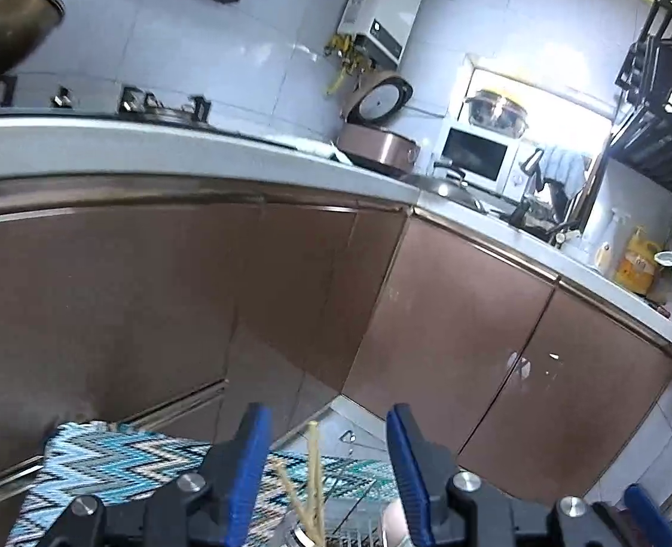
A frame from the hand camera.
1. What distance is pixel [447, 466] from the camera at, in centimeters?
8.3 cm
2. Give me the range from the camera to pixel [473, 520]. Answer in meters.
0.062 m
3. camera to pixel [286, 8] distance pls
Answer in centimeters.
99.2 cm
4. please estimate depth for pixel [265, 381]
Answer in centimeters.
73.4 cm
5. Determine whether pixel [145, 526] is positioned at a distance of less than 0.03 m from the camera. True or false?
false
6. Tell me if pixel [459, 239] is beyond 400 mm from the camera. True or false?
true
